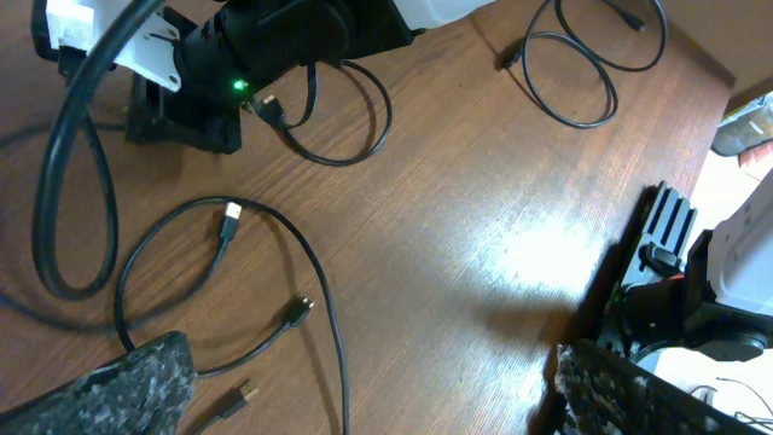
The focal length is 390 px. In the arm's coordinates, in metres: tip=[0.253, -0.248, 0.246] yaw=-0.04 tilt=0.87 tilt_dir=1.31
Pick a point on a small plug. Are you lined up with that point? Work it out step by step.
Small plug: at (302, 303)
Spot straight below the gripper: (306, 370)
Gap right in the image ≈ -0.008 m
Gap up in the image ≈ 0.055 m
Image right, in the arm's axes = (cos(yaw), sin(yaw)) = (cos(-0.04), sin(-0.04)) = (0.999, -0.040)
Image up, in the arm's axes = (-sin(yaw), cos(yaw)) = (0.040, 0.999)
Move = gap right · image right + gap up · image up = -0.008 · (0.999, -0.040) + 0.055 · (0.040, 0.999) = (-0.006, 0.055) m
Goal = tip + move = (0.253, -0.248) + (-0.006, 0.055) = (0.247, -0.193) m
Length of the move = √((-0.006)² + 0.055²) = 0.055 m
Lined up (within 0.02 m)? 0.055 ≥ 0.02, so no
